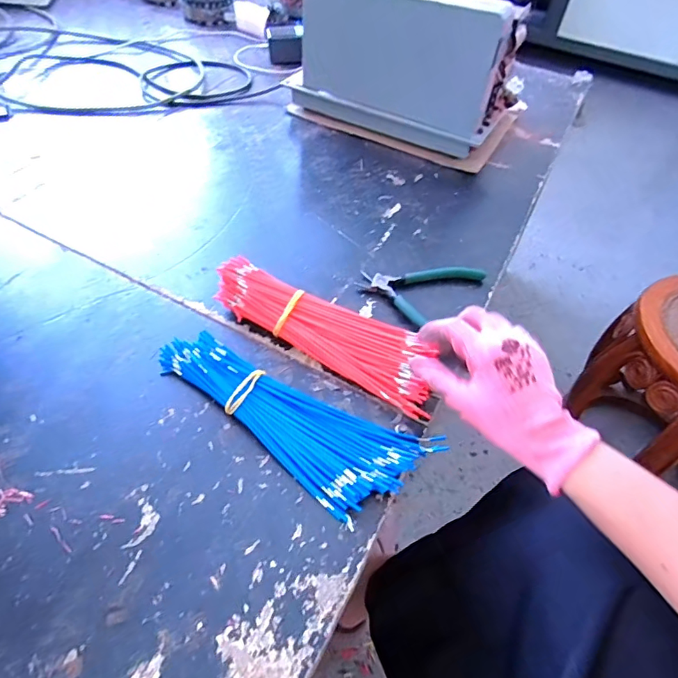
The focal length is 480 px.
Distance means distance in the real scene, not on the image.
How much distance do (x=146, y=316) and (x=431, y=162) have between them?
0.490 m

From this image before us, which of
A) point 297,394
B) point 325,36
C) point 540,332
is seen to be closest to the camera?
point 297,394

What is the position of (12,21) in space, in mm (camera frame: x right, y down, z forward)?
(-649, -631, 947)

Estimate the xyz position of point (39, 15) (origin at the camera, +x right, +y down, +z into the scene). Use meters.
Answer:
(-0.617, -0.667, 0.983)

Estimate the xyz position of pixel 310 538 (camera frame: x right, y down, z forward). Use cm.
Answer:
(-2.2, 15.7, 37.5)

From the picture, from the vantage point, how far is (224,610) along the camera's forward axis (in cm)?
34.0

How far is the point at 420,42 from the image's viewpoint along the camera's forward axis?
2.202ft

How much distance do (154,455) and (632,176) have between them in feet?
6.432

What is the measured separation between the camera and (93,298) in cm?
51.9

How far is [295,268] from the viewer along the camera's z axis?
57.2cm

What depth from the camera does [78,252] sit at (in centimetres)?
55.6

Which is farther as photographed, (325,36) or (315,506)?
(325,36)

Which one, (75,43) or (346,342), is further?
(75,43)

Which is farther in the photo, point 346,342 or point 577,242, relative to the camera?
point 577,242

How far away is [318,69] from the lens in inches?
29.54

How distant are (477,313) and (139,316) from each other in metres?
0.345

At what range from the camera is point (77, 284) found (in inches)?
20.80

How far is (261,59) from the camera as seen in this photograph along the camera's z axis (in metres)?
0.929

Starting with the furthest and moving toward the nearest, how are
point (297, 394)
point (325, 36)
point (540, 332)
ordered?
point (540, 332) > point (325, 36) > point (297, 394)

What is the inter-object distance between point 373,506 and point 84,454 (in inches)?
9.92

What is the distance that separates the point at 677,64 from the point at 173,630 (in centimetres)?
282.5

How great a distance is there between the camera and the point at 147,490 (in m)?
0.394

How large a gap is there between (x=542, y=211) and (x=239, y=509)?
144.0cm
